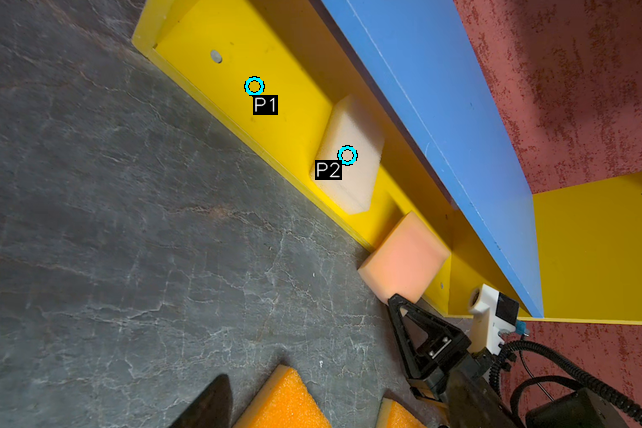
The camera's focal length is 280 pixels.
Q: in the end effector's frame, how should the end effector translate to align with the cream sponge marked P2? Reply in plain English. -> That's 1.1 cm to the right and 1.7 cm up.
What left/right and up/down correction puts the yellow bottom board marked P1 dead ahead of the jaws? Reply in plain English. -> About 7.4 cm to the left and 7.9 cm up.
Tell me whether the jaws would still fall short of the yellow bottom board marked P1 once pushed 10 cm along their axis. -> yep
